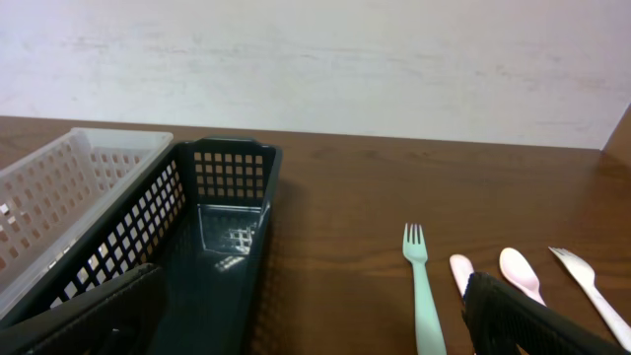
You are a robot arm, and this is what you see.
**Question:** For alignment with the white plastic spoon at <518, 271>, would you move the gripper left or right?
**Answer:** right

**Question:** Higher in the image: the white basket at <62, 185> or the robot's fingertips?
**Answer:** the white basket at <62, 185>

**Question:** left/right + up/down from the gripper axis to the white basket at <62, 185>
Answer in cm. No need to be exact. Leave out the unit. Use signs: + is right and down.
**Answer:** (-27, 8)

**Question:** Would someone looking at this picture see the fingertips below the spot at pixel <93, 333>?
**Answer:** no

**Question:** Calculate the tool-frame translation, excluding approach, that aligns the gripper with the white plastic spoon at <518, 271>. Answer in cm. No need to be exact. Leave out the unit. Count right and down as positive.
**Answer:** (20, 15)

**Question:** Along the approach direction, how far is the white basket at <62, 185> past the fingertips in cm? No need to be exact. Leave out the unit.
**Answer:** 23

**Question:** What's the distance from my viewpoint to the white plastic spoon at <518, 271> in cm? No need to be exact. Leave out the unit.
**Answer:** 32

